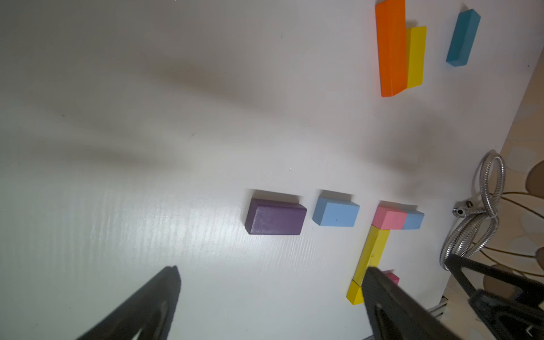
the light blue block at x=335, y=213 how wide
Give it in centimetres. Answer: ~3.0cm
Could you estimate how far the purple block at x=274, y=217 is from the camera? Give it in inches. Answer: ~7.2in
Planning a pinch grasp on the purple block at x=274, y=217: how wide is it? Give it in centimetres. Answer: ~3.0cm
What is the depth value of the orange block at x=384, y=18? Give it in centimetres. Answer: ~19.6cm
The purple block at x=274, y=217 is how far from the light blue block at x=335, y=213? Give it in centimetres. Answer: ~8.0cm
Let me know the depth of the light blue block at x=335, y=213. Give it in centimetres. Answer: ~22.0cm
